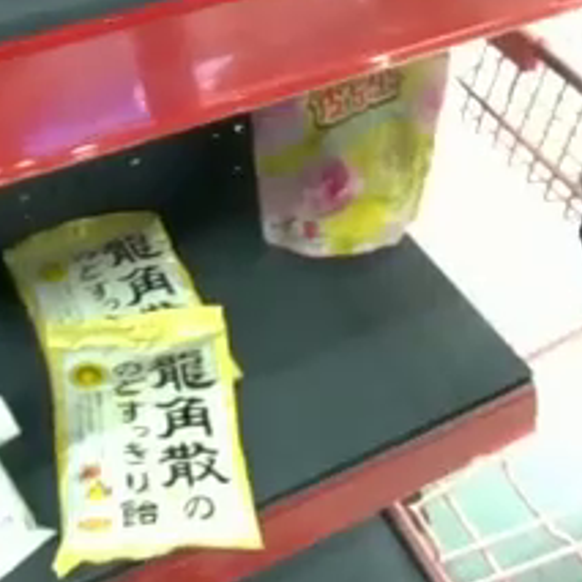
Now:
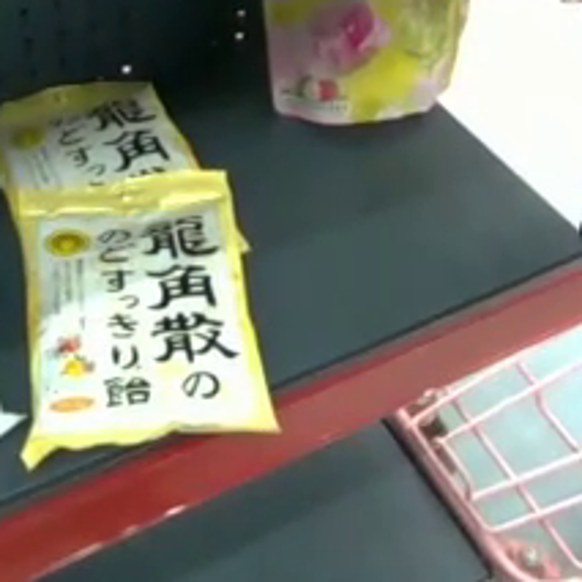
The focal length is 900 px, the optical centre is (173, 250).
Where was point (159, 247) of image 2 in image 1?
[165, 380]
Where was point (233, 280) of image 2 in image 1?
[227, 409]
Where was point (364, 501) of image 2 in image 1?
[345, 562]
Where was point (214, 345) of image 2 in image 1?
[210, 472]
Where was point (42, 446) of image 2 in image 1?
[70, 560]
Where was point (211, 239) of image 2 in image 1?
[209, 372]
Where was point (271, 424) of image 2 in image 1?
[257, 542]
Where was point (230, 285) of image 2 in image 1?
[225, 415]
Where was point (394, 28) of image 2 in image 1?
[368, 178]
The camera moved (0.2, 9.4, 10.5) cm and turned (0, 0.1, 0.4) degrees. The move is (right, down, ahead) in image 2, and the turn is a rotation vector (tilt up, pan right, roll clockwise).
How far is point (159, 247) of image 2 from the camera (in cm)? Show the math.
In image 1: (165, 380)
Lens distortion: small
Corrected for the turn = (165, 380) rotated by (0, -0.1, -0.4) degrees = (164, 380)
Disparity in y = 380 - 247 = 133 px
Pixels from centre = 380 - 250 = 130 px
Depth = (focal length × move down - pixels from centre × move ahead) / disparity = (900 × 9.4 - 130 × 10.5) / 133 = (8460 - 1365) / 133 = 7095 / 133 = 53.3 cm
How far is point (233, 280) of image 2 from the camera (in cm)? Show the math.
In image 1: (227, 409)
Lens distortion: small
Corrected for the turn = (227, 409) rotated by (0, -0.1, -0.4) degrees = (227, 409)
Disparity in y = 409 - 280 = 129 px
Pixels from centre = 409 - 250 = 159 px
Depth = (focal length × move down - pixels from centre × move ahead) / disparity = (900 × 9.4 - 159 × 10.5) / 129 = (8460 - 1669.5) / 129 = 6790.5 / 129 = 52.6 cm
